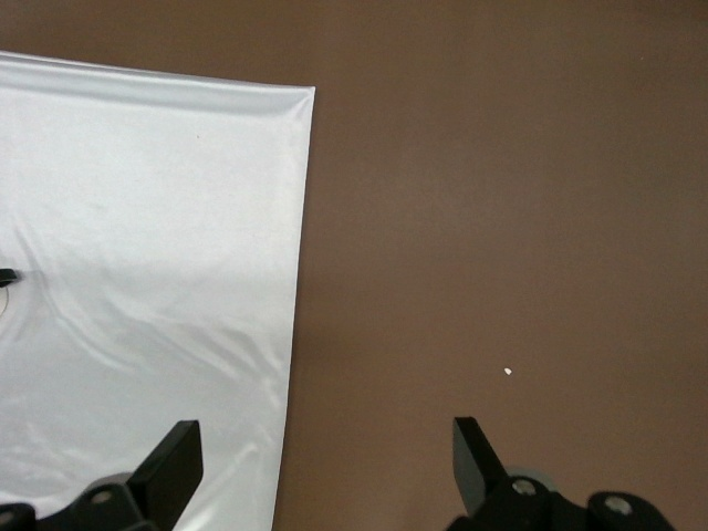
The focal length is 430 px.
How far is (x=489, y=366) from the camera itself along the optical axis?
59.6cm

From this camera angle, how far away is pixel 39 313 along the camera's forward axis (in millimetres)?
577

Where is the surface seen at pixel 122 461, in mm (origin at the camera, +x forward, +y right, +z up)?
(600, -332, -276)

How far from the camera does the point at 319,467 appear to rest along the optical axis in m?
0.607

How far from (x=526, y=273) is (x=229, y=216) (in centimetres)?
40.9

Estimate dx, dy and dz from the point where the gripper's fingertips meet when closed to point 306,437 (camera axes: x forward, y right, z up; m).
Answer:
(0.439, -0.059, -0.181)

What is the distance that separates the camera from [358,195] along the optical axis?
1.885ft

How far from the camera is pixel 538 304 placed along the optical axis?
589 mm

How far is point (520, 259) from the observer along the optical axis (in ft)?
1.913

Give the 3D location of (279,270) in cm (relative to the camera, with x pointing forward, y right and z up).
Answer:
(57.9, -10.4, -0.4)

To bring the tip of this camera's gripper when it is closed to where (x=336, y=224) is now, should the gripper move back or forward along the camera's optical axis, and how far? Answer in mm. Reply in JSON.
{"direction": "forward", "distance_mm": 414}

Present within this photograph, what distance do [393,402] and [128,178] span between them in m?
0.470

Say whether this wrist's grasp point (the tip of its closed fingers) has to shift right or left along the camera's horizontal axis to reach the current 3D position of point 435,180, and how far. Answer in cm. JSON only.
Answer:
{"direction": "right", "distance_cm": 11.6}

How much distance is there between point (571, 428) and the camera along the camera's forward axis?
605 mm

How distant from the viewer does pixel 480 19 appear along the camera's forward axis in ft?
1.823

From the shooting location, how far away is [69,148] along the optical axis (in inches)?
22.00

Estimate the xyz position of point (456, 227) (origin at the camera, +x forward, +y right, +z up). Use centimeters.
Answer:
(57.9, 13.5, 5.4)

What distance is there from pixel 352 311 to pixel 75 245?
0.383 meters

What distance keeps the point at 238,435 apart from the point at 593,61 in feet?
2.296

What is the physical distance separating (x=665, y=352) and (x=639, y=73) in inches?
15.07

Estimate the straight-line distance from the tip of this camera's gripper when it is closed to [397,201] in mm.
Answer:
442

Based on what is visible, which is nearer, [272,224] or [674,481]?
[272,224]

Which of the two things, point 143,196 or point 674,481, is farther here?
point 674,481

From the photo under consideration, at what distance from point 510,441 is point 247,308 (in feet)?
1.365
